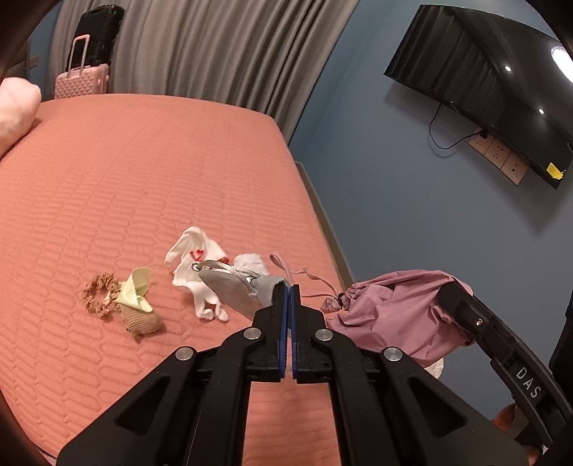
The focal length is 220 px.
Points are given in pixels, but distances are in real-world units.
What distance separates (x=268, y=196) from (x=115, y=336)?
46.5 centimetres

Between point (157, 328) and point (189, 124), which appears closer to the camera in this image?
point (157, 328)

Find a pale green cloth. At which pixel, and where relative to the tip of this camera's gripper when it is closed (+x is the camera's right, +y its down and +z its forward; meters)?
(136,290), offset (-0.218, 0.044, 0.119)

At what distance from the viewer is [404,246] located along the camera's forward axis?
33.38 inches

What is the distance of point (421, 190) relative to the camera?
78.3 centimetres

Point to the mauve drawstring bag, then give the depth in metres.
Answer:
(390, 311), 0.140 metres

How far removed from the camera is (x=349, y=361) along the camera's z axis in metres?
0.064

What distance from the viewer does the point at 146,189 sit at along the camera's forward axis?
41.7 cm

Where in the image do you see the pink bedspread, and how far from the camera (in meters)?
[143,179], 0.434 meters

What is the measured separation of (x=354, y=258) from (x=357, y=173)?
1.556 feet

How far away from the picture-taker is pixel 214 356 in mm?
71

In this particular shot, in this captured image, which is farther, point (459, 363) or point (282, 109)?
point (282, 109)

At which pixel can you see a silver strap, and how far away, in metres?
(232, 290), 0.141 metres

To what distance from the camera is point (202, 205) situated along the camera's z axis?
1.483 ft

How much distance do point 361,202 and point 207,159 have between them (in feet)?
2.714

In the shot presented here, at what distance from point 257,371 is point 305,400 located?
0.278 metres

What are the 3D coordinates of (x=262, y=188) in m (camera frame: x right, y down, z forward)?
(-0.075, -0.122, 0.578)

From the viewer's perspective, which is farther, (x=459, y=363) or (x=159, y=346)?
(x=459, y=363)

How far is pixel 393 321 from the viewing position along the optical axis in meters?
0.135

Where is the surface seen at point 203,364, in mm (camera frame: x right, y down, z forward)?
(-32, 48, 67)

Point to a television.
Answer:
(480,82)

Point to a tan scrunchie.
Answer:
(99, 295)

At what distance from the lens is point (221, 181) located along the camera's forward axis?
53.5cm
